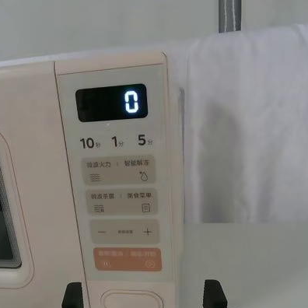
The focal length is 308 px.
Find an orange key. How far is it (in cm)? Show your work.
Location: (128, 259)
Endpoints: (94, 259), (161, 259)
Size in the image = 161 - 94 = 67 px
Physical size ≈ 5.8 cm
Distance = focal length · physical size / size in the image = 308 · 5.8 / 67 = 26.7 cm
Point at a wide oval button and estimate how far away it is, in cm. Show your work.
Location: (131, 302)
Endpoints: (102, 302), (162, 304)
Size in the image = √((162 - 102)² + (304 - 302)²) = 60 px
Physical size ≈ 5.5 cm
Distance = focal length · physical size / size in the image = 308 · 5.5 / 60 = 28.2 cm
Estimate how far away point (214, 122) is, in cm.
53.8
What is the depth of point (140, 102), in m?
0.22
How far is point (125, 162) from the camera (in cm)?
23.3
